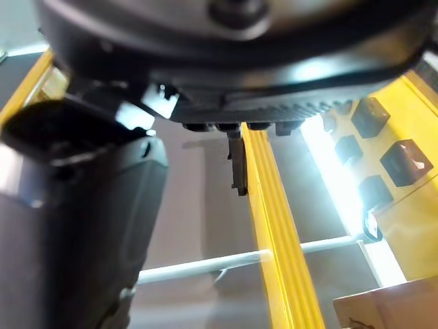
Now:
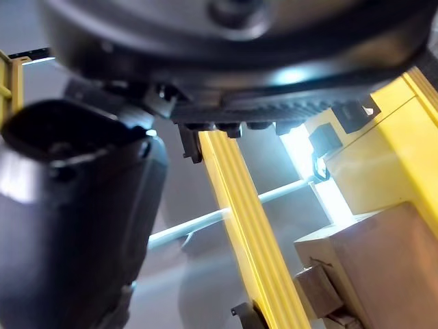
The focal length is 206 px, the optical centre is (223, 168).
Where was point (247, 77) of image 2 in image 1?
on the gripper
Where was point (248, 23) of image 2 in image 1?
moved
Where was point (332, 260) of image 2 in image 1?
[373, 321]
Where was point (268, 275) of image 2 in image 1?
[298, 305]
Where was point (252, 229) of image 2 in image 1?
[286, 256]
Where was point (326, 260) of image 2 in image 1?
[367, 322]
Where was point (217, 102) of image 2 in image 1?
on the gripper
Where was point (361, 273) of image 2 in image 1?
out of view
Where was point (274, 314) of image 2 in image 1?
out of view
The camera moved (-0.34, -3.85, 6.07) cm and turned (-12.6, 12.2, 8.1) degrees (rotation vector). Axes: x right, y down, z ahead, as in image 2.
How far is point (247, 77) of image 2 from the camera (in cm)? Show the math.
In image 1: it moves with the camera, so can't triangulate
Depth by eye ≈ 4.9 cm
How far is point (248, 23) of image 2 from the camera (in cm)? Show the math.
In image 1: it moved, so can't triangulate
Depth by eye ≈ 4.1 cm
